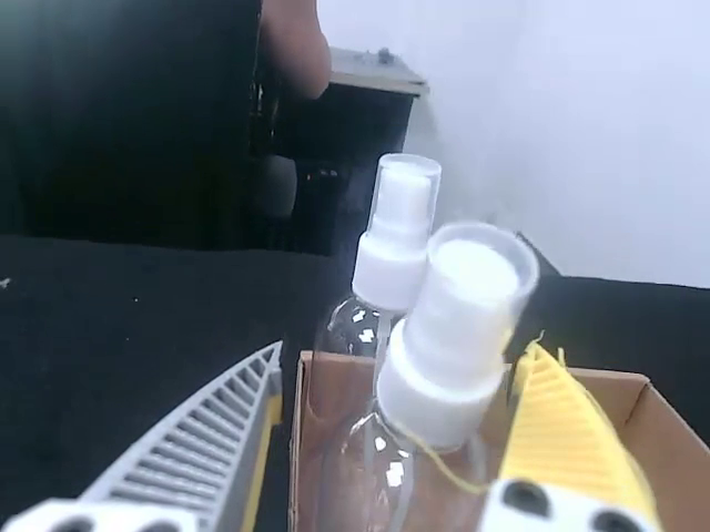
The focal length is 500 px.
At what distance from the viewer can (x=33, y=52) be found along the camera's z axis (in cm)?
40.8

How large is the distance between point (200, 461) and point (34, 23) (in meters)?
0.443

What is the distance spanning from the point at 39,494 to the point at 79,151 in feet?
1.142

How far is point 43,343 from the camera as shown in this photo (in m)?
0.270

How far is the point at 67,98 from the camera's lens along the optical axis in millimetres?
435

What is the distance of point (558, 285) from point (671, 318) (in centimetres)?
8.7

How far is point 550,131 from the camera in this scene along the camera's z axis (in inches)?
44.59

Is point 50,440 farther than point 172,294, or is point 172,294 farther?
point 172,294

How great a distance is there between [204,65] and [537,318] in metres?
0.360

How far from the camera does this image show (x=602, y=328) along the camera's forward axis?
1.228ft

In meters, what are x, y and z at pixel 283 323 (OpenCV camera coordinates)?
(-0.037, 0.040, 0.316)

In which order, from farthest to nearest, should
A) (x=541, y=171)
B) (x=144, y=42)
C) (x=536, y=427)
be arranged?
(x=541, y=171) > (x=144, y=42) > (x=536, y=427)

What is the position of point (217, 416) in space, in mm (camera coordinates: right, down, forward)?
(-24, 30, 97)

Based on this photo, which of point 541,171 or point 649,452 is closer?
point 649,452

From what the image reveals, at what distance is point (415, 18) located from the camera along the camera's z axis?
1.380 metres

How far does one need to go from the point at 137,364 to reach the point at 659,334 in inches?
14.34

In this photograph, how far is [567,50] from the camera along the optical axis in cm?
107.3

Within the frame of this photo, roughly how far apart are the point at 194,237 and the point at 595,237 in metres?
0.828

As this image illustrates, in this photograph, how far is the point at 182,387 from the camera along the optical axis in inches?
10.10

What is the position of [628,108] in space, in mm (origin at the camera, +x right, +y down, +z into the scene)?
(521, -278, 921)

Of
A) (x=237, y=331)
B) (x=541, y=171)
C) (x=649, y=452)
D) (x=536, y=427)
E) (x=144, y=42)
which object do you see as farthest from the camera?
(x=541, y=171)

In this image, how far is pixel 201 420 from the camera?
0.095 metres

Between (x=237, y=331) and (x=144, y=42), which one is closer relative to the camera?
(x=237, y=331)
